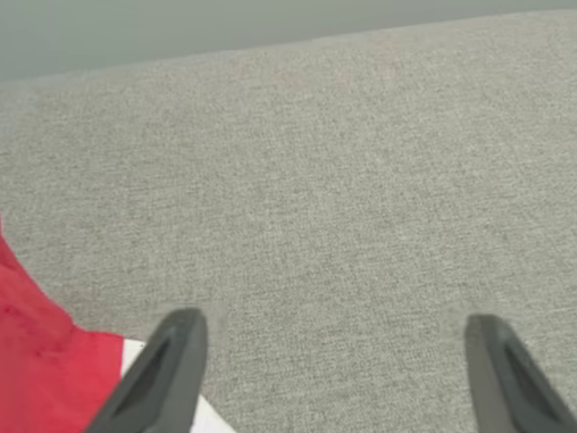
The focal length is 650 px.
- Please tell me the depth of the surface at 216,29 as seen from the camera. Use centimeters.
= 61.8
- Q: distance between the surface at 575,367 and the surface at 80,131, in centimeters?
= 25.1
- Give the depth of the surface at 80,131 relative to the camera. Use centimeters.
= 33.1
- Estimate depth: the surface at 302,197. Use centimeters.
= 27.2
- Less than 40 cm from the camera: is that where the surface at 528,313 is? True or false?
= True
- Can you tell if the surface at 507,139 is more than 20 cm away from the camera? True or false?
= True
